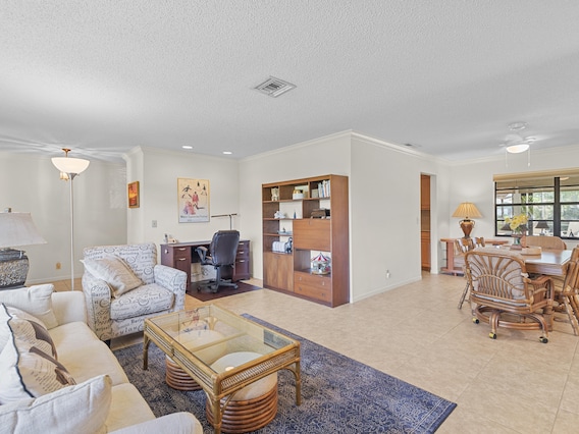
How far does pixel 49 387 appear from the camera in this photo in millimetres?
1005

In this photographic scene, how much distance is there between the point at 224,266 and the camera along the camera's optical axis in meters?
5.47

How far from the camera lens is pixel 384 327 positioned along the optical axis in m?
3.40

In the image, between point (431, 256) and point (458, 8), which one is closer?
point (458, 8)

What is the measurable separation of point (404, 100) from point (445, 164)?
3975 mm

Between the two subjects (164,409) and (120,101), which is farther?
(120,101)

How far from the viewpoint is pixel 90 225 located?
6134mm

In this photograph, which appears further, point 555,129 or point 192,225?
point 192,225

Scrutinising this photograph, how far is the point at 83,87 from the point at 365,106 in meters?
2.67

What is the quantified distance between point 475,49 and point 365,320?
284 cm

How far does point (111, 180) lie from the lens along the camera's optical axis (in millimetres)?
6353

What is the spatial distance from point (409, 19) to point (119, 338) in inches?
145

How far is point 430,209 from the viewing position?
640 cm

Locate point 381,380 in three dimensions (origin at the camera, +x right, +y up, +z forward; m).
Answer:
(0.69, -1.23, 2.32)

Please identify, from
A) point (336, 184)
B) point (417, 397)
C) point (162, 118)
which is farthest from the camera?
point (336, 184)

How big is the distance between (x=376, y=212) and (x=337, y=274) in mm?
1227

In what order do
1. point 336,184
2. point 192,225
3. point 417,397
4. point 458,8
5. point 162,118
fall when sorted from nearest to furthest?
1. point 458,8
2. point 417,397
3. point 162,118
4. point 336,184
5. point 192,225

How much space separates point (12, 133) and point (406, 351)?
5.48m

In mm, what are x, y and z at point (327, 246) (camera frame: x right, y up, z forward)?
(522, -396, 4207)

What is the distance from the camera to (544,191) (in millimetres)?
5569

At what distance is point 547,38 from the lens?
6.71 feet

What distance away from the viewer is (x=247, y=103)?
10.3 ft

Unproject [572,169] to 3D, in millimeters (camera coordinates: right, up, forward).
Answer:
(4697, 788, 5165)
